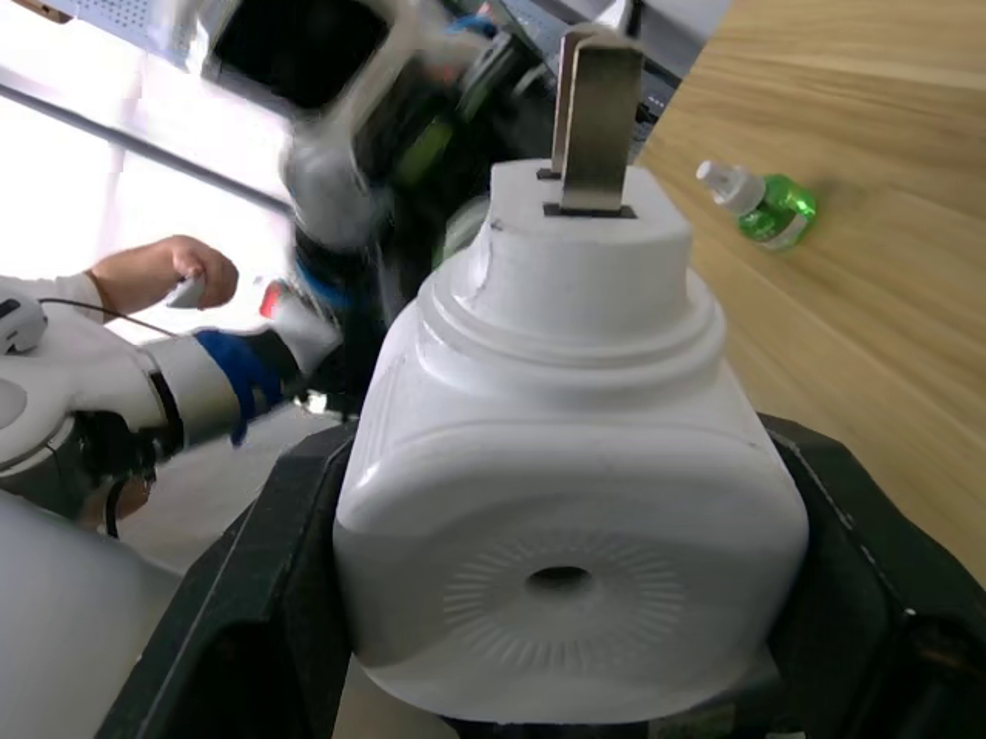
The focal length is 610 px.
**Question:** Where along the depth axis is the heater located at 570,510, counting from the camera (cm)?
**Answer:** It's 6.4 centimeters away.

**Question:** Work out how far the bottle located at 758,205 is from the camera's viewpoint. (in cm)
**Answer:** About 39.5 centimeters.

